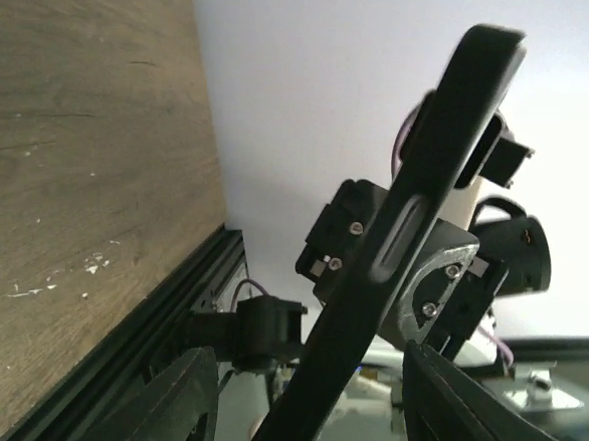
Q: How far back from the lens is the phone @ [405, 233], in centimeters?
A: 8.2 cm
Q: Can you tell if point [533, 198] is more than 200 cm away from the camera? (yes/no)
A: no
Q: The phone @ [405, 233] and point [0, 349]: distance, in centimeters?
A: 29.1 cm
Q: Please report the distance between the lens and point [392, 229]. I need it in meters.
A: 0.082 m
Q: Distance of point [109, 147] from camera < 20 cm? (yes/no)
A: no
